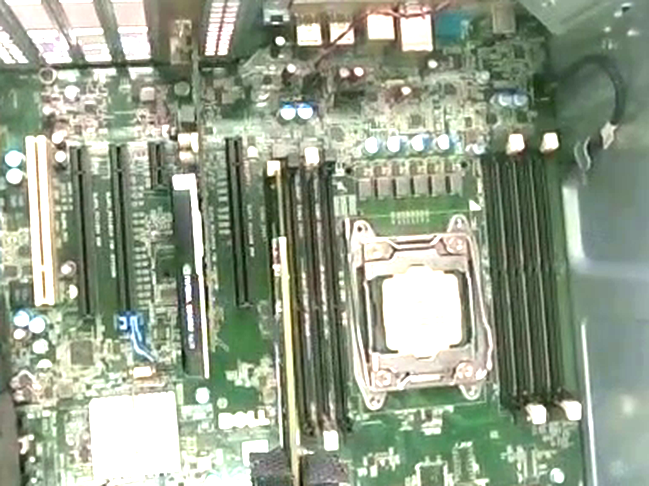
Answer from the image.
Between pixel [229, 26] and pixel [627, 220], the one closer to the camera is pixel [229, 26].
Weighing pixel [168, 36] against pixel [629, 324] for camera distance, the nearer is pixel [168, 36].
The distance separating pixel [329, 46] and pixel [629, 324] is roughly 211 mm.
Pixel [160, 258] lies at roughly 350 mm from the camera.
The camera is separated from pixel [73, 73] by 344 mm.
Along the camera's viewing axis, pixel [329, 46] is 361 mm out.
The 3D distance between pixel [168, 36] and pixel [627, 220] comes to 245 mm.
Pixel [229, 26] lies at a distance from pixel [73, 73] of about 98 mm.
